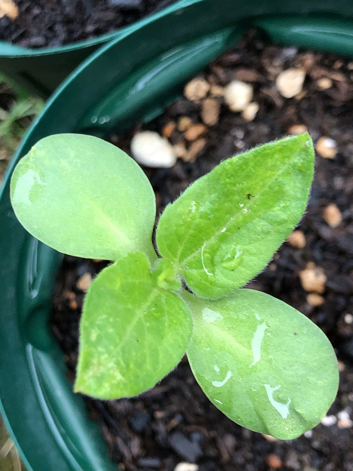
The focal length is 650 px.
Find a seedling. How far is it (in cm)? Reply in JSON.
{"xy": [197, 258], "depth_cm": 12.5}
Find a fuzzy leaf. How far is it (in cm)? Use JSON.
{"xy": [237, 215], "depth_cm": 11.7}
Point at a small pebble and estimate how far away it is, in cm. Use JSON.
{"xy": [152, 150], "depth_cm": 15.8}
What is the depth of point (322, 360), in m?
0.13
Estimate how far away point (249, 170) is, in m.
0.11
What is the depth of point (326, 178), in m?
0.15
